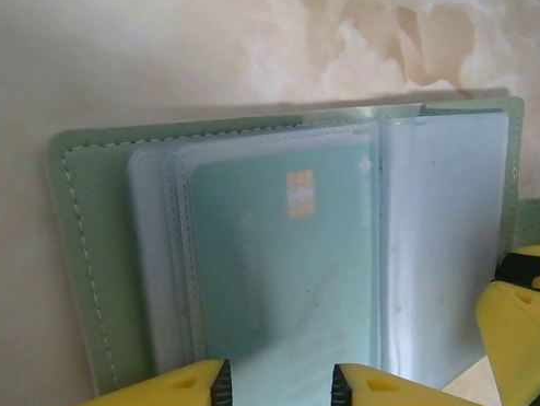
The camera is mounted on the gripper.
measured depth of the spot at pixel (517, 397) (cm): 13
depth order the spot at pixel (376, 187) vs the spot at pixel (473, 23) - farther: spot at pixel (473, 23)
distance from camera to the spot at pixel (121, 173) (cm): 9
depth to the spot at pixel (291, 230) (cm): 10
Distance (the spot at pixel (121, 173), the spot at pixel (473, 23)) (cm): 13
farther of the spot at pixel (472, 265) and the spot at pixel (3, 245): spot at pixel (472, 265)
